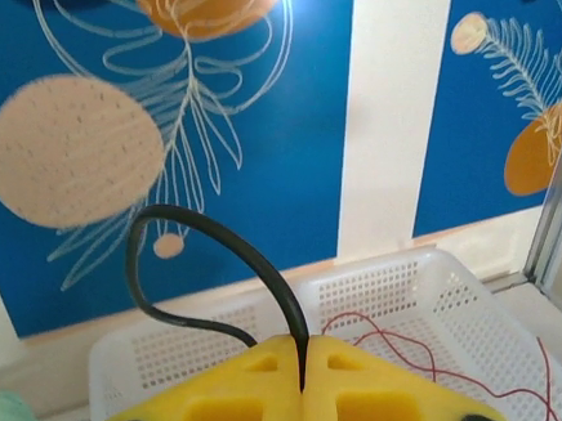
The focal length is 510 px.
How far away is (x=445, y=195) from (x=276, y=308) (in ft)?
0.963

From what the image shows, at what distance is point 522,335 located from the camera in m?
0.636

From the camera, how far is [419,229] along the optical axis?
2.487 feet

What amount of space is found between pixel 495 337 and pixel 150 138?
511mm

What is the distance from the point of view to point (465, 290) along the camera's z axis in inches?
28.55

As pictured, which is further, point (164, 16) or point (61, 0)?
point (164, 16)

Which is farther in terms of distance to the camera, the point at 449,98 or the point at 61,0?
the point at 449,98

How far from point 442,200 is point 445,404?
27.81 inches

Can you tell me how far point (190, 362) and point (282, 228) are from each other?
224mm

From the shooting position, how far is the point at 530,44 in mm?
632

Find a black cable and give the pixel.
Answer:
(133, 261)

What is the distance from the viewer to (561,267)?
2.849 ft

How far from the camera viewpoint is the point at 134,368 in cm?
67.3

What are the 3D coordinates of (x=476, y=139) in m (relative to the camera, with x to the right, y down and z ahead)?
(0.272, -0.099, 0.693)

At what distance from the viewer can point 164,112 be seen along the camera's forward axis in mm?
519

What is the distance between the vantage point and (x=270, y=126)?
0.572 meters

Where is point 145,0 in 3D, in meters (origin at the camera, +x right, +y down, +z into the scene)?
(-0.124, -0.192, 0.453)

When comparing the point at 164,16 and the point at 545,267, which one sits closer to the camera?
the point at 164,16
